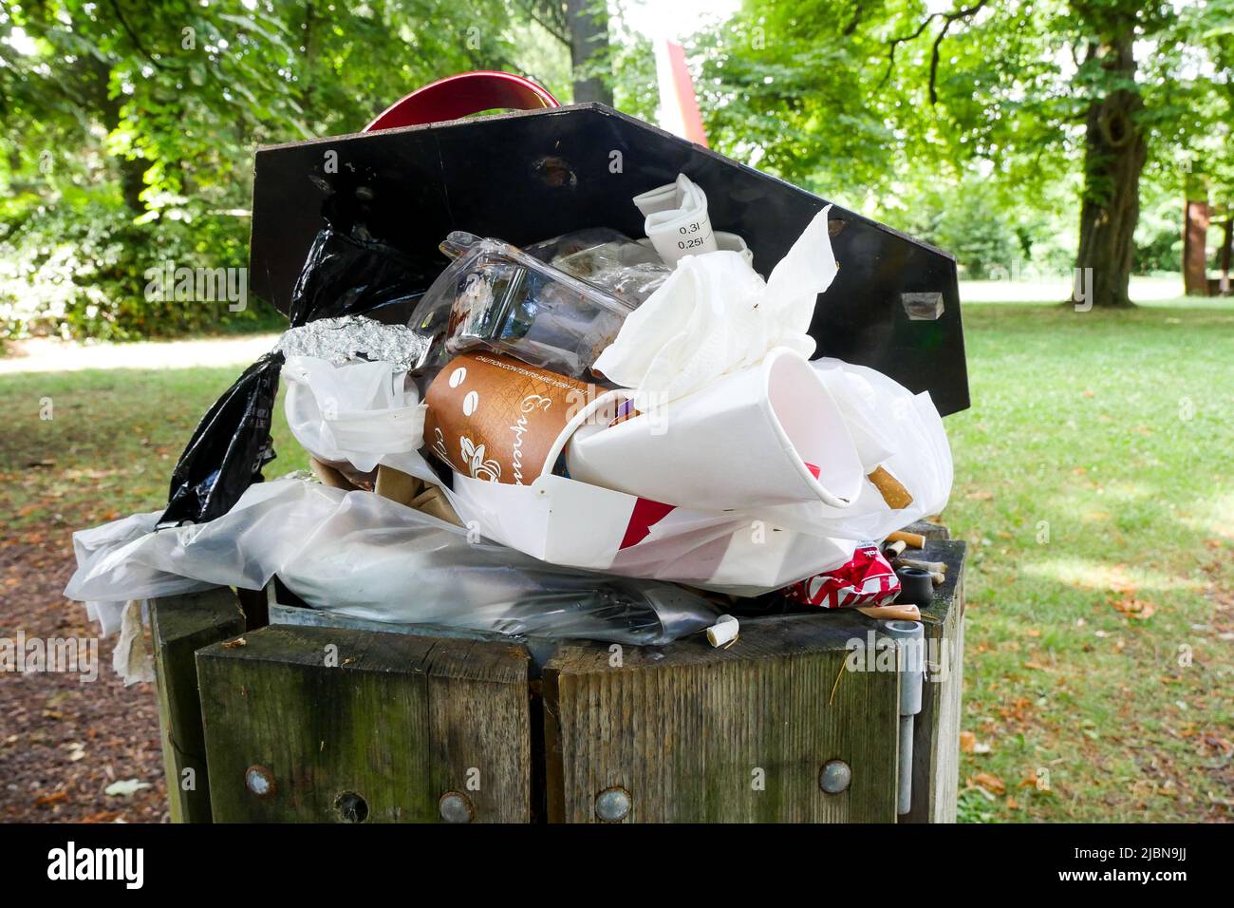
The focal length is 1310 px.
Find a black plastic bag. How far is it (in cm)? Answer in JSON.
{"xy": [258, 388], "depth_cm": 87.1}
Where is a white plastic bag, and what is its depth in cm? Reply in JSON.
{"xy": [381, 568], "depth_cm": 78.2}
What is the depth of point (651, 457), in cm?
61.8
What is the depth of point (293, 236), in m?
0.92
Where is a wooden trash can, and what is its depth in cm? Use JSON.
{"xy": [548, 717], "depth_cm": 70.2}
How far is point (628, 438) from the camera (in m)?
0.62
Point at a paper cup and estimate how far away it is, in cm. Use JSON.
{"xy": [732, 444], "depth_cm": 59.1}
